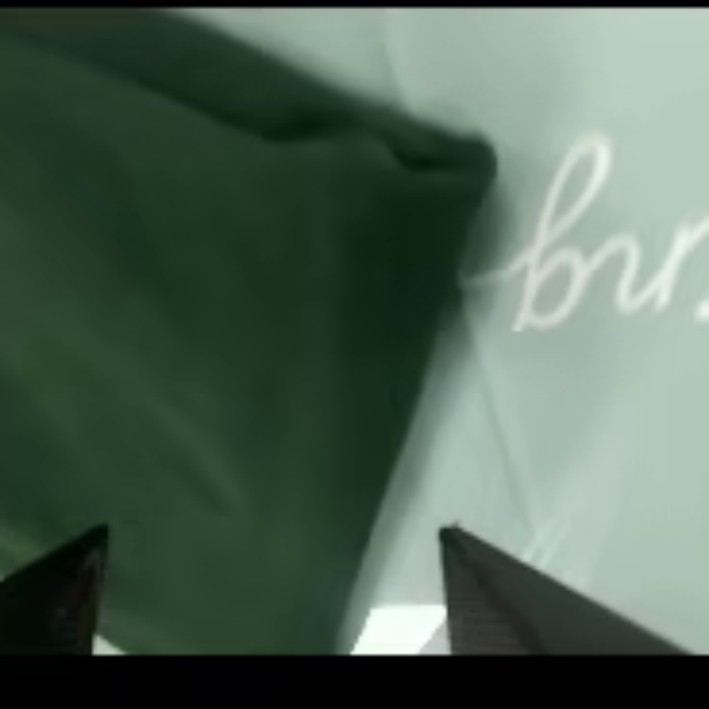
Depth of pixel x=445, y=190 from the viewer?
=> About 202 millimetres.
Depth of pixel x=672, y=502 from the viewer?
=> About 204 millimetres.
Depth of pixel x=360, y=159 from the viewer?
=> About 207 millimetres.
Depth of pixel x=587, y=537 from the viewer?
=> About 217 millimetres.
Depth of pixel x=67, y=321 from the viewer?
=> About 268 millimetres.
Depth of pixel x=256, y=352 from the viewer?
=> About 241 millimetres.
